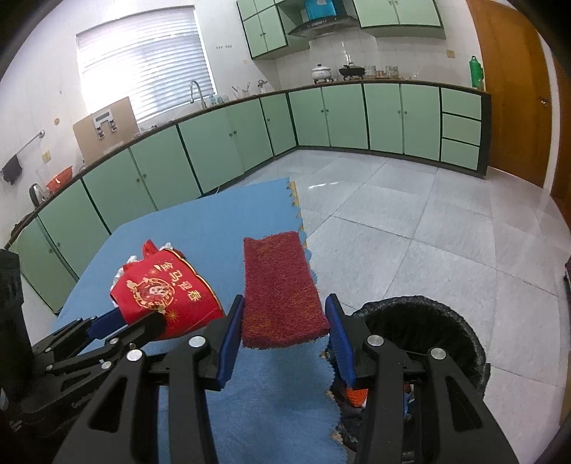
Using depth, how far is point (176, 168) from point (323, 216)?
122.1 cm.
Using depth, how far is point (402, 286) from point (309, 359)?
74.7 cm.
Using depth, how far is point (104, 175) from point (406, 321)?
182.0 cm.
